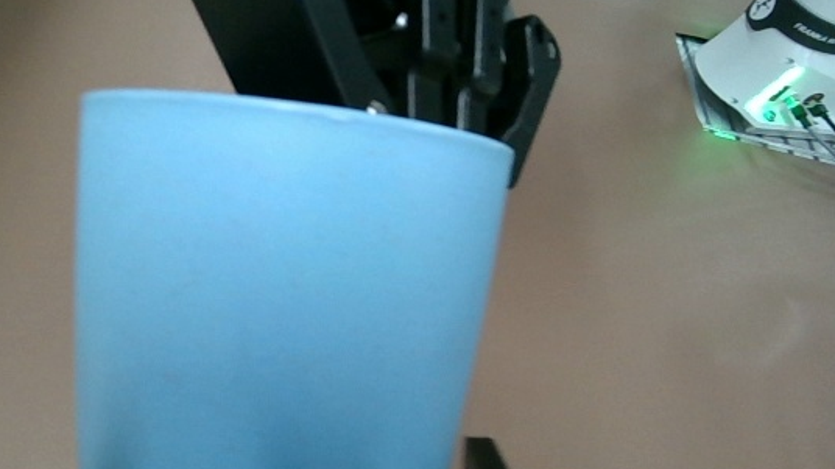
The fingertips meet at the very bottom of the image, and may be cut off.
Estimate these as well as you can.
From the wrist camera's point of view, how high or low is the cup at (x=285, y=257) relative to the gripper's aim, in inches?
Nudge it 2.5 inches up.
